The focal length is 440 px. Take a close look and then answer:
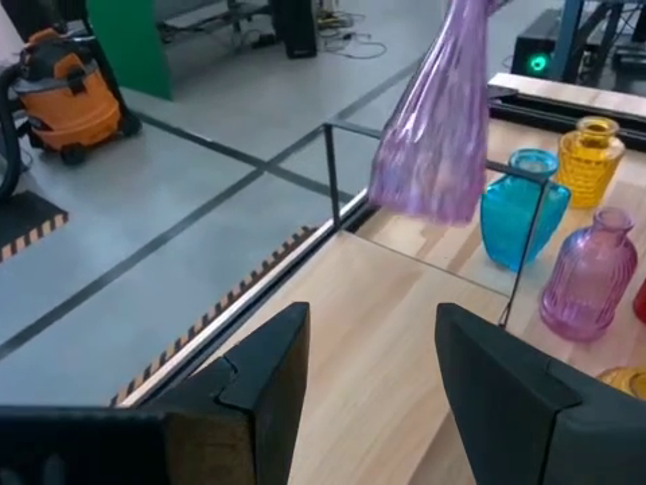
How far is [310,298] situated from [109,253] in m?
1.754

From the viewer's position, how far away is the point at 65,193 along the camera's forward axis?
2339 millimetres

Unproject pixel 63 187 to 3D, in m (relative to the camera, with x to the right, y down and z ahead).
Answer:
(-1.394, -0.293, 2.388)

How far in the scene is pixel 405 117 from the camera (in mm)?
268

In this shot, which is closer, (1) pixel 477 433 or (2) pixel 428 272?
(1) pixel 477 433

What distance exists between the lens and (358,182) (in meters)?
2.130

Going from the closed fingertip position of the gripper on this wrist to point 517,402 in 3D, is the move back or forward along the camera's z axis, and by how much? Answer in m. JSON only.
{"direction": "back", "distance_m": 0.042}

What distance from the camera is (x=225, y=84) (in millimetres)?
3222

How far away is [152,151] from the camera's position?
2582mm

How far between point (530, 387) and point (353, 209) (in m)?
0.512

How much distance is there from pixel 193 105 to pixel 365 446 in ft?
9.937

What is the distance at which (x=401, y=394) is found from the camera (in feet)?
1.126

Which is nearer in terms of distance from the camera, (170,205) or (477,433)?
(477,433)

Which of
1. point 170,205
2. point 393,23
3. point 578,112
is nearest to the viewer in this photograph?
point 578,112

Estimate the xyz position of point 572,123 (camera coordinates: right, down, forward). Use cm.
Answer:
(39.1, -18.6, 66.4)

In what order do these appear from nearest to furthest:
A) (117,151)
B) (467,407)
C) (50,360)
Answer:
1. (467,407)
2. (50,360)
3. (117,151)

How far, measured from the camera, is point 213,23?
351.8cm

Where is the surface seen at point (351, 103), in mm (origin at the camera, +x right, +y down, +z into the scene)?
(188, -892, 2797)

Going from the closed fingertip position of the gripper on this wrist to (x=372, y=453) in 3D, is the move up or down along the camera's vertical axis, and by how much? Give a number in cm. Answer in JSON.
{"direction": "down", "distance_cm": 13.3}

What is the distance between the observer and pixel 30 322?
5.495ft

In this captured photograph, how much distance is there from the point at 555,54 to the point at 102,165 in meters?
2.346

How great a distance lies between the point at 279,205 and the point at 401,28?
2561 mm

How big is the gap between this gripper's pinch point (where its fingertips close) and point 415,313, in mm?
303

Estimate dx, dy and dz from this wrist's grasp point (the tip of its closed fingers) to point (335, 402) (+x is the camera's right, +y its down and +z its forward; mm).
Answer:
(-4, 107, 237)

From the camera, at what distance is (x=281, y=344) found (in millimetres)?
80

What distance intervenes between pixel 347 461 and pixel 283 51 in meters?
3.737

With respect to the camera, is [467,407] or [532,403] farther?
[467,407]
